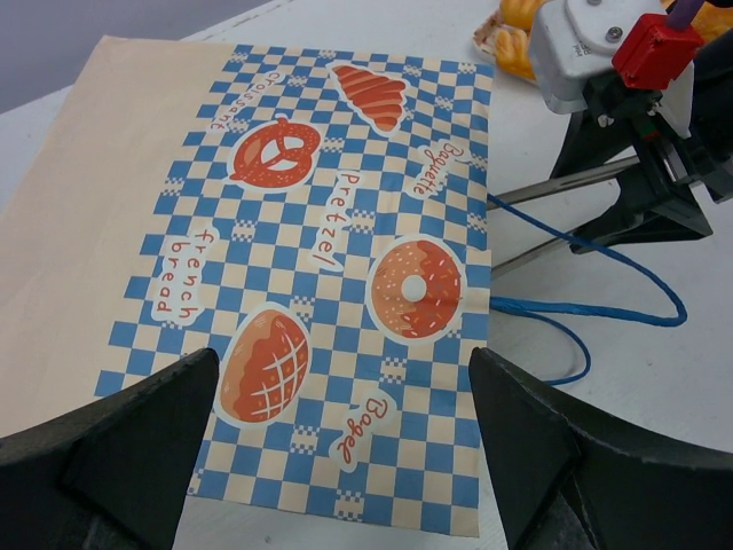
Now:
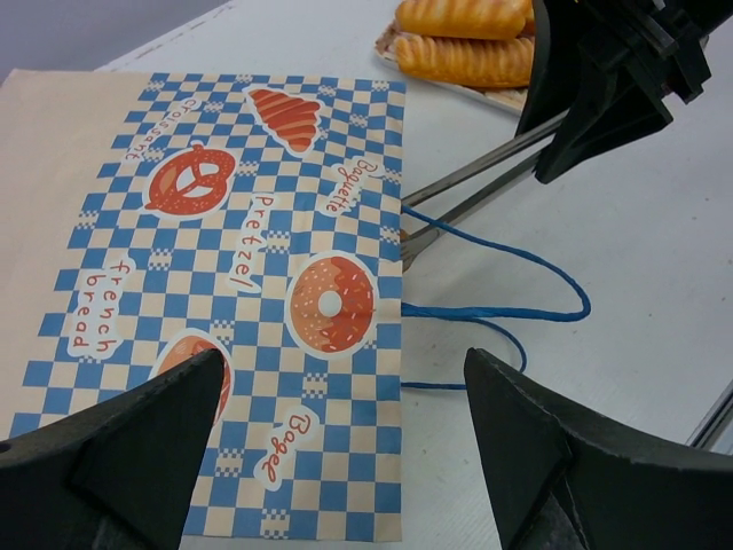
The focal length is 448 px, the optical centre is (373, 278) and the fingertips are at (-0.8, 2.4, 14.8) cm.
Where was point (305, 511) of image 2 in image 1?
[380, 496]
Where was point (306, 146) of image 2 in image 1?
[392, 125]
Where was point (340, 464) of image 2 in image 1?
[417, 452]
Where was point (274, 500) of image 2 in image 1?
[349, 481]
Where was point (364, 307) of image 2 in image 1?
[450, 294]
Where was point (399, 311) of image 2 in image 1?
[487, 301]
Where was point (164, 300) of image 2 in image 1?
[246, 272]
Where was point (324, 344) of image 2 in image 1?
[405, 329]
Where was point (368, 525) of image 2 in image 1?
[444, 517]
